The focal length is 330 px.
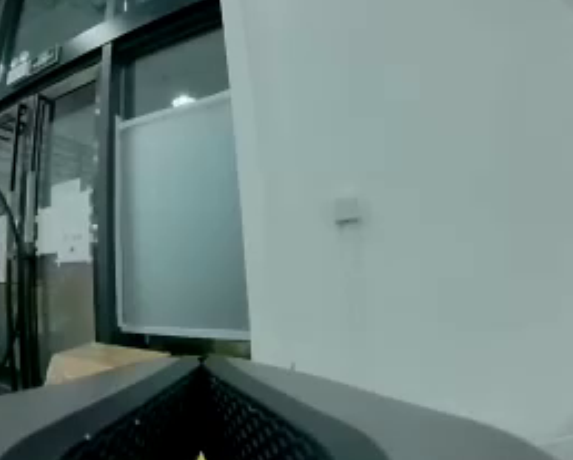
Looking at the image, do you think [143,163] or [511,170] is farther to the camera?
[143,163]

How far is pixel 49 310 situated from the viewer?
1829 millimetres

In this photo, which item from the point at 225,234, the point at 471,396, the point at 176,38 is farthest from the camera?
the point at 176,38

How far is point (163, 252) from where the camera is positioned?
166.6 cm

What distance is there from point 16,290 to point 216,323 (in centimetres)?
152.7

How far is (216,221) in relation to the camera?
159.9cm

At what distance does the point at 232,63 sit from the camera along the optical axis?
126.5cm

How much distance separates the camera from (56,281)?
1821 millimetres

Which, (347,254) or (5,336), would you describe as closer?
(347,254)

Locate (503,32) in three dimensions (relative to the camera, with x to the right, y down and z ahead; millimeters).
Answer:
(817, -674, 1035)

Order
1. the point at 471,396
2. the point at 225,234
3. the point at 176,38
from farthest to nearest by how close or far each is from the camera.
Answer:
1. the point at 176,38
2. the point at 225,234
3. the point at 471,396

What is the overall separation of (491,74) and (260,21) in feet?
2.974

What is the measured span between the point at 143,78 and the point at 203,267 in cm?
125.1

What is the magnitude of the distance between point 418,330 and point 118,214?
5.170ft

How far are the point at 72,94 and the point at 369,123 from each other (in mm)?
1989

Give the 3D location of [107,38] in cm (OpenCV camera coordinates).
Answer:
(-110.4, -122.6, 172.3)

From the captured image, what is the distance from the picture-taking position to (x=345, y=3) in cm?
116.6

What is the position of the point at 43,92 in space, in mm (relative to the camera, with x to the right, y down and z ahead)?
(-1745, -998, 1895)

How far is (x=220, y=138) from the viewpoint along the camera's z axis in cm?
162.2

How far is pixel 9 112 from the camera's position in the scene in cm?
200.2

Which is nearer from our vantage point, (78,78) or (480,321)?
(480,321)

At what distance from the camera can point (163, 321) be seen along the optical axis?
5.426 ft

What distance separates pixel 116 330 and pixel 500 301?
175.8 cm
